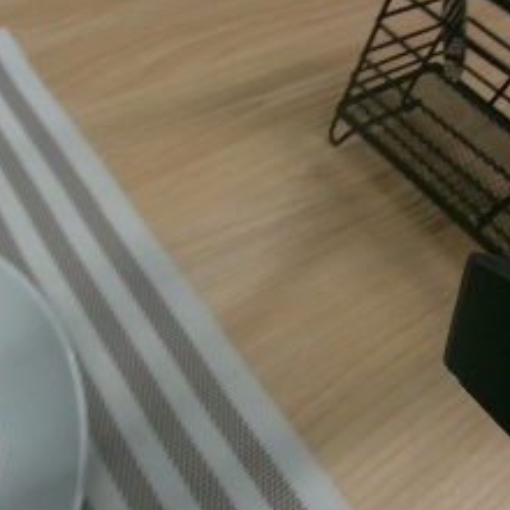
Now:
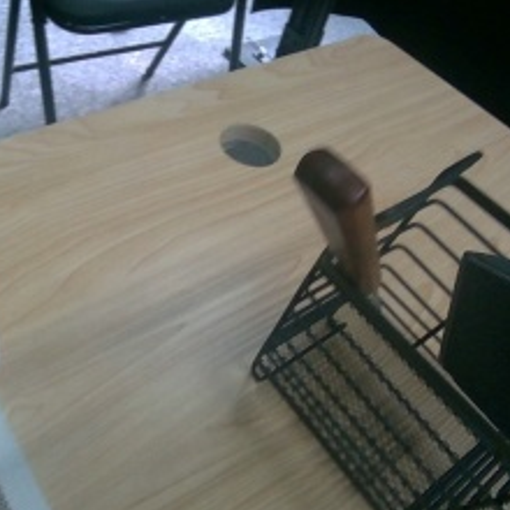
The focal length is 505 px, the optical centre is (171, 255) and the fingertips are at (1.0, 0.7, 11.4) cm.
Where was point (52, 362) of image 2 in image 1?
[141, 125]
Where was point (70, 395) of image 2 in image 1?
[160, 148]
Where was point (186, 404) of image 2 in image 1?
[268, 160]
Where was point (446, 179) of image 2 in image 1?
out of view
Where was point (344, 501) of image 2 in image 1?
[422, 238]
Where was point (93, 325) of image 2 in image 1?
[177, 100]
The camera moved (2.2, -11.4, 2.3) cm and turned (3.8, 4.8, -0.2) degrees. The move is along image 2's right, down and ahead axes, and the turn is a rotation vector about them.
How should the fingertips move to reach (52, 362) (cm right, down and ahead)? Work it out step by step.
In image 1: (141, 125)
Lens distortion: small
With the camera's turn undone = (141, 125) rotated by (-3.8, -4.8, 0.2) degrees = (99, 159)
Shift in y = 159 - 362 = -203 px
Pixels from centre = 159 - 255 = -96 px
Depth = (focal length * move down - pixels from centre * move ahead) / shift = (505 * (-11.4) - (-96) * 2.3) / (-203) = (-5757 - (-220.8)) / (-203) = -5536.2 / (-203) = 27.3 cm
Right of the camera = (x - centre x) * depth / focal length = (52 - 171) * 27.3 / 505 = -6.4 cm
Down from the camera = (y - centre y) * depth / focal length = (362 - 255) * 27.3 / 505 = 5.8 cm
From the fingertips = (right, down, depth) - fingertips = (-6.4, 5.8, 27.3) - (1.0, 0.7, 11.4) = (-7.4, 5.1, 15.9) cm
Between the fingers? no
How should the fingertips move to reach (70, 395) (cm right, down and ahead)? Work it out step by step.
In image 1: (160, 148)
Lens distortion: small
With the camera's turn undone = (160, 148) rotated by (-3.8, -4.8, 0.2) degrees = (118, 182)
Shift in y = 182 - 395 = -213 px
Pixels from centre = 182 - 255 = -73 px
Depth = (focal length * move down - pixels from centre * move ahead) / shift = (505 * (-11.4) - (-73) * 2.3) / (-213) = (-5757 - (-167.9)) / (-213) = -5589.1 / (-213) = 26.2 cm
Right of the camera = (x - centre x) * depth / focal length = (70 - 171) * 26.2 / 505 = -5.2 cm
Down from the camera = (y - centre y) * depth / focal length = (395 - 255) * 26.2 / 505 = 7.3 cm
From the fingertips = (right, down, depth) - fingertips = (-5.2, 7.3, 26.2) - (1.0, 0.7, 11.4) = (-6.2, 6.6, 14.8) cm
Between the fingers? no
